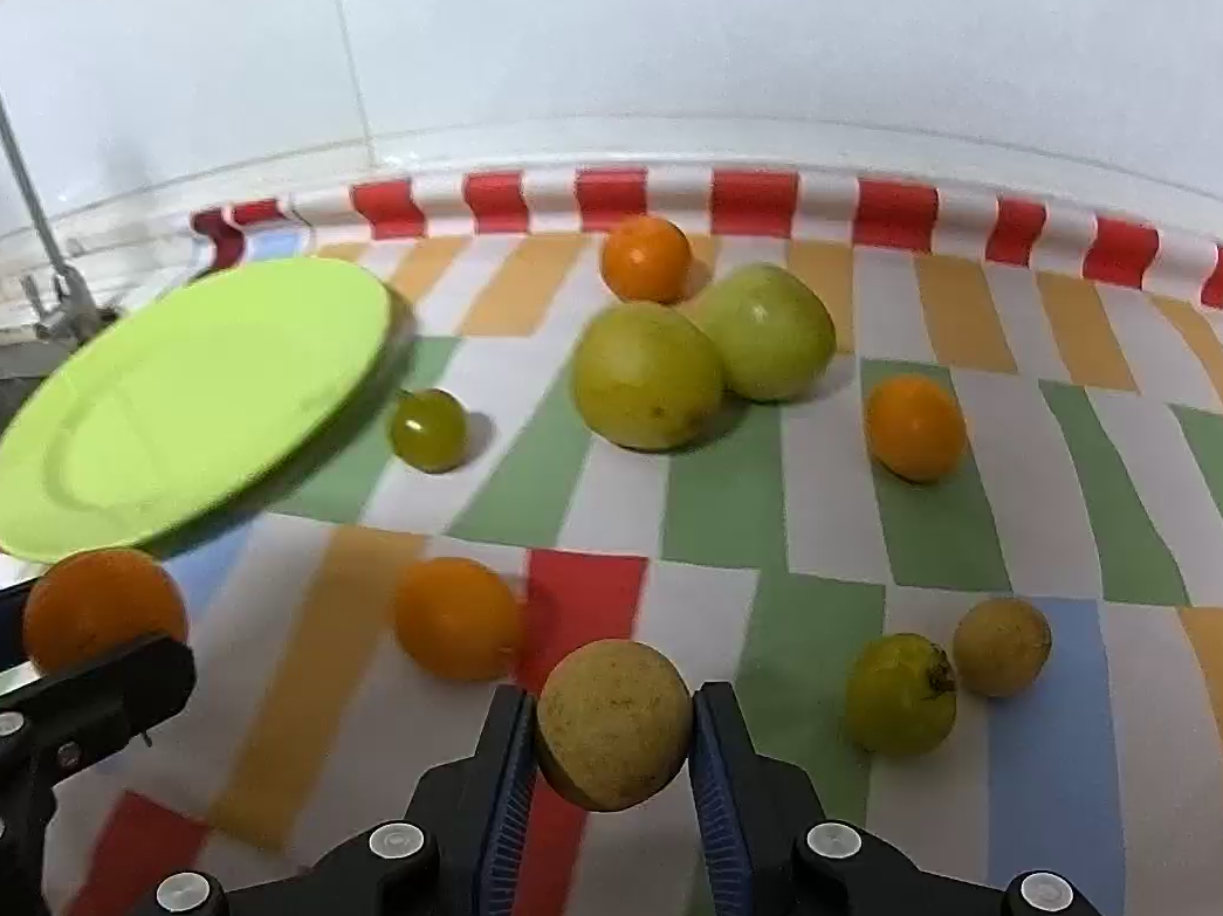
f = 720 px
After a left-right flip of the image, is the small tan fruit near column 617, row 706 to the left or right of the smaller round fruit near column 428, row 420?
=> left
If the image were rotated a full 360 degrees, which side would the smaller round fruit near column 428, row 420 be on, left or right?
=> left
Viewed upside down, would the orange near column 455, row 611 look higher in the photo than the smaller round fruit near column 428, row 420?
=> yes
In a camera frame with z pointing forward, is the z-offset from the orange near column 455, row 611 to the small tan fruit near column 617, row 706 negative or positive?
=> negative
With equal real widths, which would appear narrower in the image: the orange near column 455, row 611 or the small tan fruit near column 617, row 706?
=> the orange
